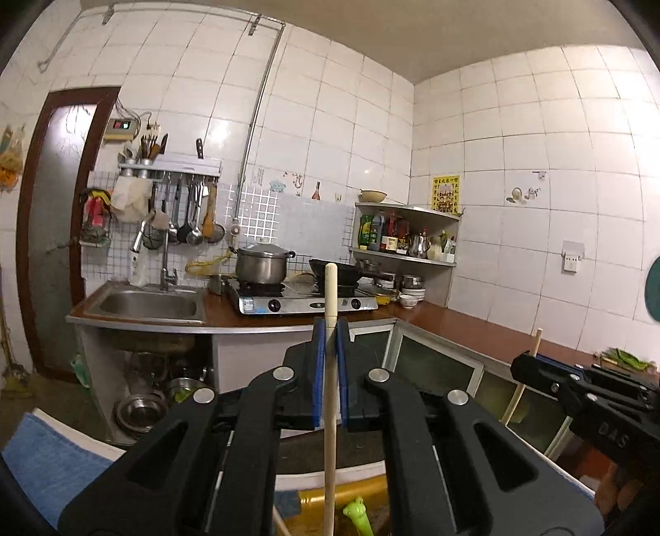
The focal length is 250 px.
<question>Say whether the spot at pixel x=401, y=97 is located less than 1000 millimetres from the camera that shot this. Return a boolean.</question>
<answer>false</answer>
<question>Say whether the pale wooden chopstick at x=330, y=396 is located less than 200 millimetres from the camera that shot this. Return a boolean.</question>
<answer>true</answer>
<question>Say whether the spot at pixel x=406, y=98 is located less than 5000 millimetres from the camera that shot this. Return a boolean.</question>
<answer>true</answer>
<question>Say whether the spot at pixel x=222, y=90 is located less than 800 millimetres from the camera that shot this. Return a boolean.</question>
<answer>false</answer>
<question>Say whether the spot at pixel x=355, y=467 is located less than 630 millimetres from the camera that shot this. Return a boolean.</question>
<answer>true</answer>
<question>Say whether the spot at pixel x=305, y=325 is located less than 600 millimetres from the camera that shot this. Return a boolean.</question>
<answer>false</answer>
